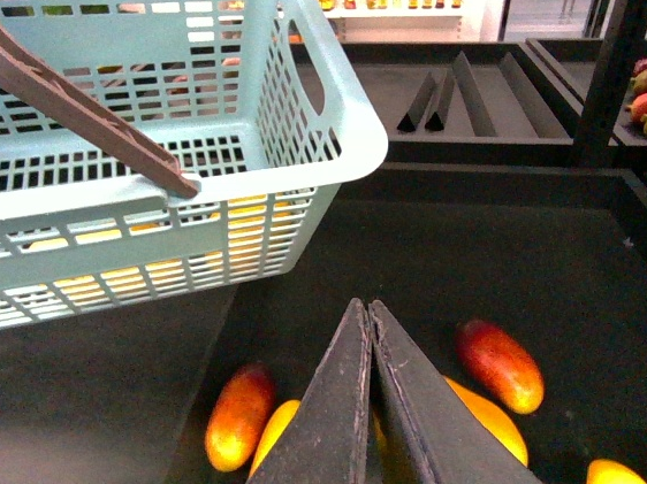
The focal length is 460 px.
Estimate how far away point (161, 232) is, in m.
0.278
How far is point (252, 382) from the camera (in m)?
0.496
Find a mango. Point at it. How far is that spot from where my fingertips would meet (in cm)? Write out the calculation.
Where the fingertips would meet: pixel (364, 316), depth ≈ 10.0 cm
Mango: pixel (491, 354), depth ≈ 50.3 cm
Ahead = object depth - fingertip depth = 50.3 - 10.0 = 40.3 cm
Right of the fingertips ≈ 17.1 cm
Down from the fingertips ≈ 13.3 cm
Total distance = sqrt(ahead^2 + right^2 + down^2) = sqrt(40.3^2 + 17.1^2 + 13.3^2) = 45.8 cm
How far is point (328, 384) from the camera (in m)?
0.072
